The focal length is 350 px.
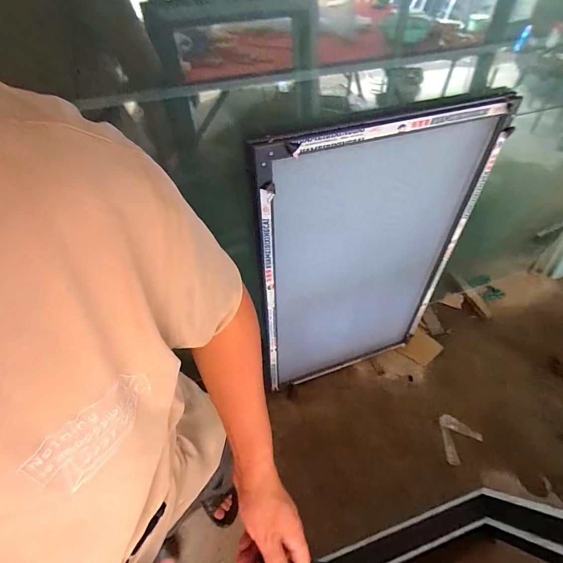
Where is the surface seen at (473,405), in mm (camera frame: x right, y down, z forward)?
(832, 536, 1515)

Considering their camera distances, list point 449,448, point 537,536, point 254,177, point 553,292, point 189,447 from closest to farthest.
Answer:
point 189,447, point 254,177, point 537,536, point 449,448, point 553,292

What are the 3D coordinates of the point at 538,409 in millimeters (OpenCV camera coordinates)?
(1134, 564, 1537)

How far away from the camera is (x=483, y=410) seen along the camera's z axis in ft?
4.921

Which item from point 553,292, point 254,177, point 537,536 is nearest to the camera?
point 254,177

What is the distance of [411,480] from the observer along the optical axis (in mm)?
1392

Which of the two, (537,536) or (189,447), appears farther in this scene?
(537,536)

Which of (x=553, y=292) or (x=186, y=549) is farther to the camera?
(x=553, y=292)

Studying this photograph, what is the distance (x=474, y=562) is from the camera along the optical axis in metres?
1.371

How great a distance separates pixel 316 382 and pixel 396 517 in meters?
0.588

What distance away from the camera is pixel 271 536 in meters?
0.423

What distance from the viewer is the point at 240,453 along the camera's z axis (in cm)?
45.4

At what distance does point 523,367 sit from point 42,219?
1900mm

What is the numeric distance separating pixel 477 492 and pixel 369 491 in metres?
0.396

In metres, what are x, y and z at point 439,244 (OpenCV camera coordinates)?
(0.583, -0.135, 1.289)

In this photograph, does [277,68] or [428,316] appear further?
[277,68]

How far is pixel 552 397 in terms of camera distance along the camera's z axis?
1.572 metres

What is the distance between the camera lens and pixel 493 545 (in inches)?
53.96

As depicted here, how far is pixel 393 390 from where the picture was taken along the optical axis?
1.581 m

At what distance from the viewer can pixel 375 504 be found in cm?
134.2

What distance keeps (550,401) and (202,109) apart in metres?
2.620

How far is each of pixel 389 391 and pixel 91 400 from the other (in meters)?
1.538

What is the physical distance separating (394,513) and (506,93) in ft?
4.741
